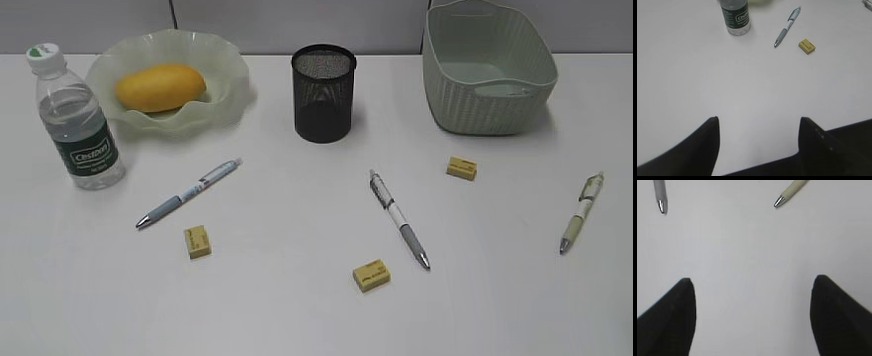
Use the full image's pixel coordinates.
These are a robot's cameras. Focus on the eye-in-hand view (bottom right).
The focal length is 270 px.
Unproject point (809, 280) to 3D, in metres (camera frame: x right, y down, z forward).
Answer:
(0.066, 0.015, 0.331)

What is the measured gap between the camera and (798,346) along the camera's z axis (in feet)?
1.060

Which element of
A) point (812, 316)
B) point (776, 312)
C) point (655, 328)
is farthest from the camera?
point (776, 312)

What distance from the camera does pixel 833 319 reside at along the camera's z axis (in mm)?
96

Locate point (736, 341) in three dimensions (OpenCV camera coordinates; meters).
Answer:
(-0.020, 0.084, 0.328)

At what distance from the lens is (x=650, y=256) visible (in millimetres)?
347

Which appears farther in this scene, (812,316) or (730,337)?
(730,337)

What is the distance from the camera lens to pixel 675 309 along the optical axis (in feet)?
0.311

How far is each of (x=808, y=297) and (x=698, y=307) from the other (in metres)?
0.131

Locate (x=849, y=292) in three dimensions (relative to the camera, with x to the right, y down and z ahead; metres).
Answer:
(0.111, 0.028, 0.326)

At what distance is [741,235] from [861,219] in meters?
0.150

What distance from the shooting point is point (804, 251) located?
33.6cm

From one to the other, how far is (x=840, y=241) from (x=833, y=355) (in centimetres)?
25.7

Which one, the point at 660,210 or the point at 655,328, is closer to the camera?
the point at 655,328

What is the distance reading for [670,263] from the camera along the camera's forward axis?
34.4 centimetres

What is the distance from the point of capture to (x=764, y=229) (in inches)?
13.49

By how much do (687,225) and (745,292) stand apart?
11.4 cm

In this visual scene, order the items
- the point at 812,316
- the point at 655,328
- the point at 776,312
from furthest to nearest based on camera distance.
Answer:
the point at 776,312 > the point at 812,316 > the point at 655,328

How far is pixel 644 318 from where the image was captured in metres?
0.088

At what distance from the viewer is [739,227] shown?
1.132 ft

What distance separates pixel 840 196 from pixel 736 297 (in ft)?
0.596

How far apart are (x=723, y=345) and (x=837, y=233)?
19.0cm

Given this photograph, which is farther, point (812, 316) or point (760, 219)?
point (760, 219)
